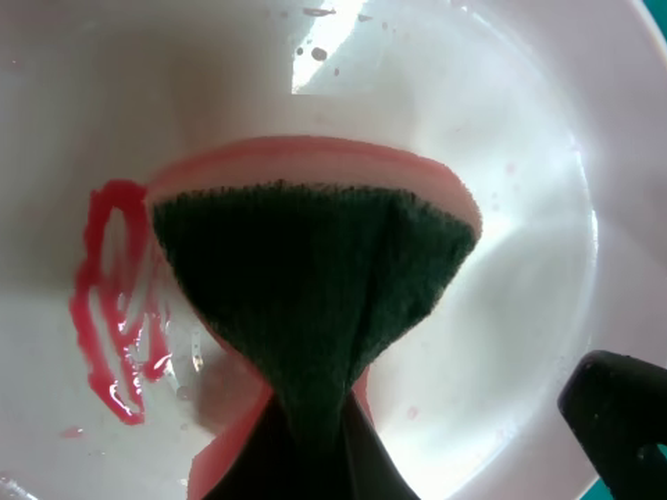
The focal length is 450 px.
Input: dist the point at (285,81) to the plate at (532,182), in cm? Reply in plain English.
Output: Straight-line distance, the point at (285,81) to the plate at (532,182): 6.5 cm.
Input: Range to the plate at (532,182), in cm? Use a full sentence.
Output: The estimated depth of the plate at (532,182) from the camera is 11.3 cm.
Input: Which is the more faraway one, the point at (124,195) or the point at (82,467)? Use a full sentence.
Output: Of the point at (124,195) and the point at (82,467), the more remote from the camera is the point at (82,467).
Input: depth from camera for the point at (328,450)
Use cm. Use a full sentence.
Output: The point at (328,450) sits 7.2 cm from the camera.
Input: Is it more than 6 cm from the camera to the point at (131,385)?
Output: Yes
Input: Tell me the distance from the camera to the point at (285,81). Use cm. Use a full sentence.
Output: The depth at the point at (285,81) is 9.1 cm.
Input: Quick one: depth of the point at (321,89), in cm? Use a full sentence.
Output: Along the camera's viewing axis, the point at (321,89) is 9.3 cm out.
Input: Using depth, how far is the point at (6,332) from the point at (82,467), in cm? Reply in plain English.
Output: Straight-line distance, the point at (6,332) to the point at (82,467): 4.3 cm.
